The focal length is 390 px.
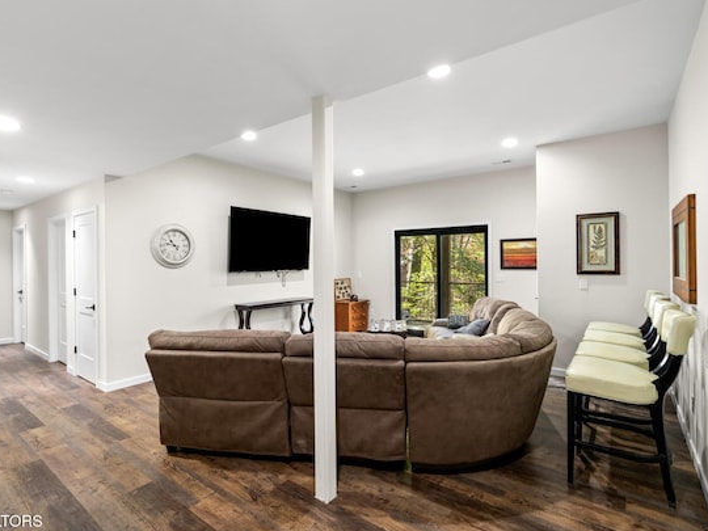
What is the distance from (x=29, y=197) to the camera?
5594 millimetres

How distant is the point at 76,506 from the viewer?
86.7 inches

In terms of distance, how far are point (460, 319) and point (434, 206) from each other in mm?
2095

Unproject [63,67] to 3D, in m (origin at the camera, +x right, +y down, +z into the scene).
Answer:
(-1.50, -1.02, 1.98)

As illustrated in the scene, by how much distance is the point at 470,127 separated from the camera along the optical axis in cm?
400

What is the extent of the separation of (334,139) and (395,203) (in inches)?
115

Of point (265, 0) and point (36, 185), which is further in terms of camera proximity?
point (36, 185)

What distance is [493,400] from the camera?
2.45m

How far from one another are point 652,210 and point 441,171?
266cm

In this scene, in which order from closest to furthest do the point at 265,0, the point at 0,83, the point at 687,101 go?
the point at 265,0 < the point at 0,83 < the point at 687,101

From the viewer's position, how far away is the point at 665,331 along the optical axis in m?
2.47

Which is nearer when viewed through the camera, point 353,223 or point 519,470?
point 519,470

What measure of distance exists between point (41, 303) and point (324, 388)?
5.87 m

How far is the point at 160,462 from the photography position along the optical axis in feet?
8.84

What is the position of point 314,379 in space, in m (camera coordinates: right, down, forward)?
(-0.25, 0.71, 2.44)

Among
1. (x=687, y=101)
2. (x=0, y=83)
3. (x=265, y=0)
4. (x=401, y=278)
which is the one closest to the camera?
(x=265, y=0)

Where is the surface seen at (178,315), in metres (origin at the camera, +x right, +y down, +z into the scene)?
(-2.16, 0.61, 4.76)

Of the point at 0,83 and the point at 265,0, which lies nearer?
the point at 265,0

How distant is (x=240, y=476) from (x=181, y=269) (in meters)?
3.00

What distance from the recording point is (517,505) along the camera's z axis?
7.22ft

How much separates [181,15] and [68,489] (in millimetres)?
2741

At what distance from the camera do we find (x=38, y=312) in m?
5.94

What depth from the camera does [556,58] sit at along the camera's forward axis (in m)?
2.67
